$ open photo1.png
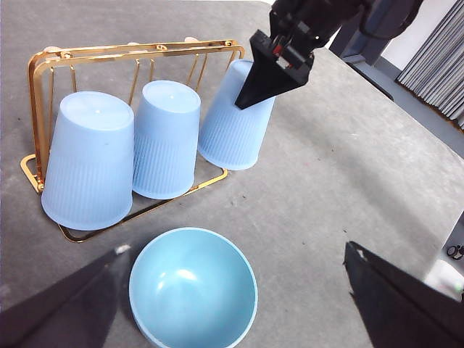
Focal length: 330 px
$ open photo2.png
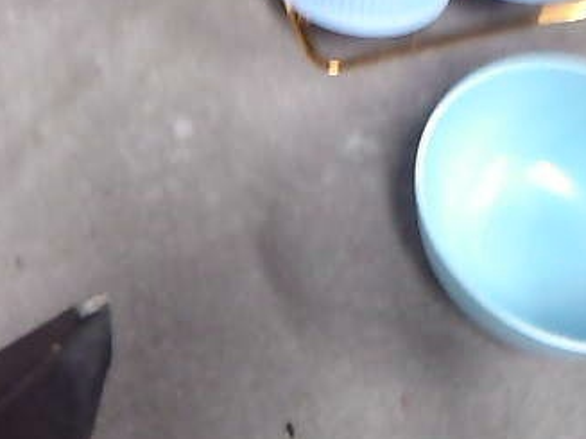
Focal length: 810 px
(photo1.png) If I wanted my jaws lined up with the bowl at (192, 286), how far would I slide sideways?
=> Left 49 millimetres
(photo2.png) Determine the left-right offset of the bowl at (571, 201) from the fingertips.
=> Right 81 millimetres
